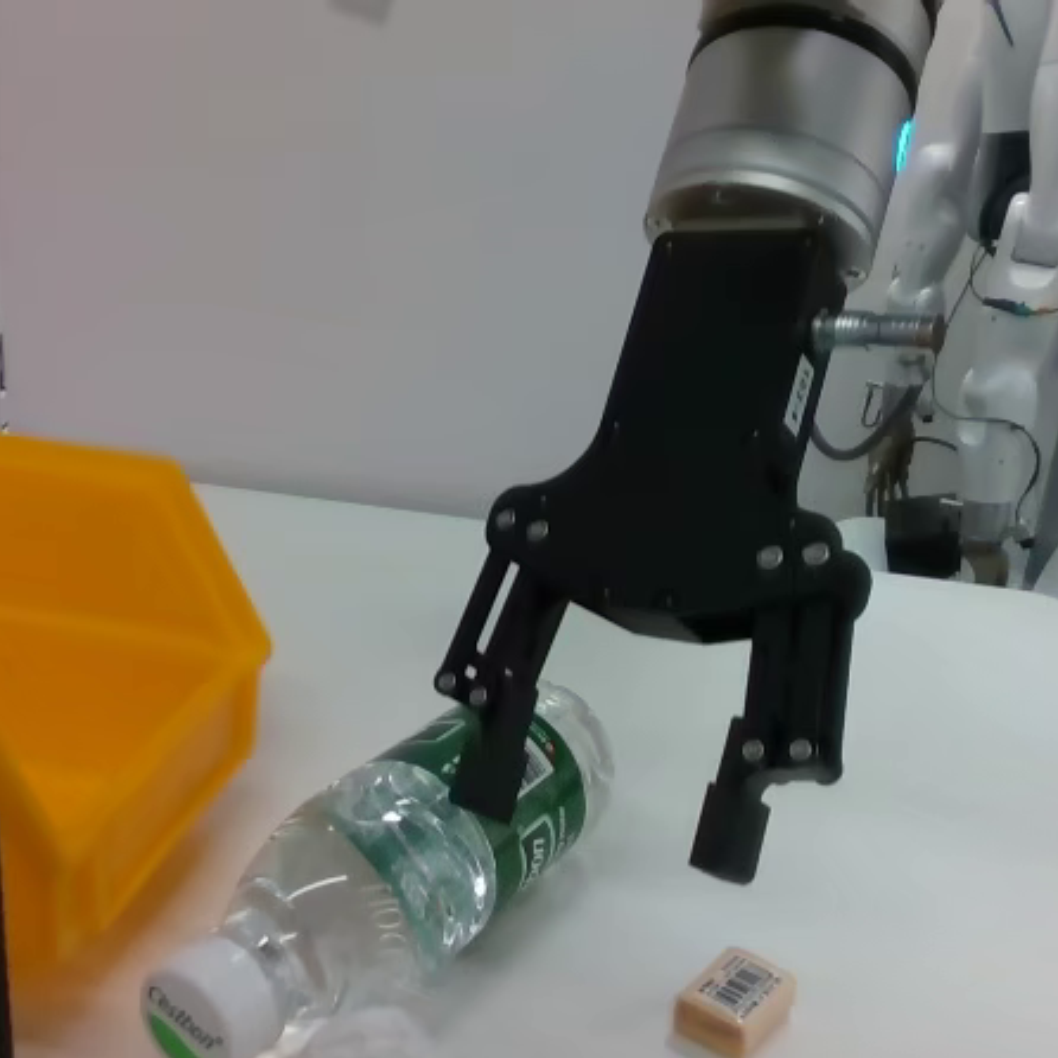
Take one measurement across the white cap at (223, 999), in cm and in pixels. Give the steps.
Real span ≈ 3.1 cm
Edge pixels: (155, 1043), (263, 974)
Apparent span = √((263 − 155)² + (1043 − 974)²) = 128 px
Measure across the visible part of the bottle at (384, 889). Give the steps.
Real span ≈ 5.8 cm
Edge pixels: (306, 802), (447, 959)
Apparent span = √((447 − 306)² + (959 − 802)²) = 211 px
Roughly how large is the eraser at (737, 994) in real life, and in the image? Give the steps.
Real span ≈ 3.1 cm
Edge pixels: (710, 1049), (757, 956)
Apparent span = √((757 − 710)² + (1049 − 956)²) = 104 px
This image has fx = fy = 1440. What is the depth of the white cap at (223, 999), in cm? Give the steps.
Distance from the camera = focal length × real span / apparent span = 1440 × 3.1 / 128 = 34.9 cm
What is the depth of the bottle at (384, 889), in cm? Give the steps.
Distance from the camera = focal length × real span / apparent span = 1440 × 5.8 / 211 = 39.6 cm
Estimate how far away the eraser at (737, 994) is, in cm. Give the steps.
Distance from the camera = focal length × real span / apparent span = 1440 × 3.1 / 104 = 42.9 cm
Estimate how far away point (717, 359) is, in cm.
35.2
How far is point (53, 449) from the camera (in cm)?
47.1
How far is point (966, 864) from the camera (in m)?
0.50
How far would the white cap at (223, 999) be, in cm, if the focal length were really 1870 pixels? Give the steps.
Distance from the camera = focal length × real span / apparent span = 1870 × 3.1 / 128 = 45.3 cm
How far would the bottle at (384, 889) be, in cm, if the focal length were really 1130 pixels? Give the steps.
Distance from the camera = focal length × real span / apparent span = 1130 × 5.8 / 211 = 31.1 cm
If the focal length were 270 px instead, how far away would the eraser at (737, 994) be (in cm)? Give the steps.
Distance from the camera = focal length × real span / apparent span = 270 × 3.1 / 104 = 8.0 cm
